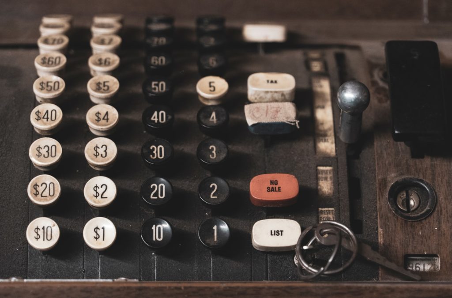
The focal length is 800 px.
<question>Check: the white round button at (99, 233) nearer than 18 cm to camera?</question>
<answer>no</answer>
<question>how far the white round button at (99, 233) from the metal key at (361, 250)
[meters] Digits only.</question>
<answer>0.126</answer>
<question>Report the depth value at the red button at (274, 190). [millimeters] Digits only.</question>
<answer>395</answer>
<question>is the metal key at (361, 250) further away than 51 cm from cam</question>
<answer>no</answer>
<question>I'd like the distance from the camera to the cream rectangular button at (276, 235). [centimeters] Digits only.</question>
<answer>39.1</answer>
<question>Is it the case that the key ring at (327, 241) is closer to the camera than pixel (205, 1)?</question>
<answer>yes</answer>
